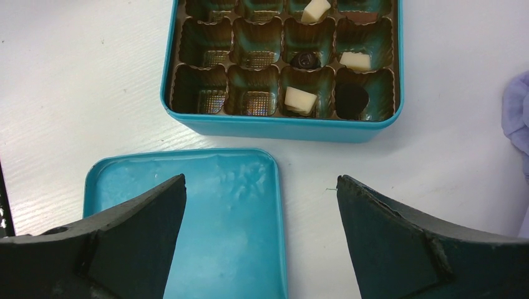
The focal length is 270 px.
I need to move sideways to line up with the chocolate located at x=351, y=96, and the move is 75 mm to the right.
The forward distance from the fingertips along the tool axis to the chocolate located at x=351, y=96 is 94 mm.
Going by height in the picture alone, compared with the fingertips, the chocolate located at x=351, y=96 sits higher.
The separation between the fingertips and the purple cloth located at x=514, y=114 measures 232 mm.
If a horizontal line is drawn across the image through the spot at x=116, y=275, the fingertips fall above it.
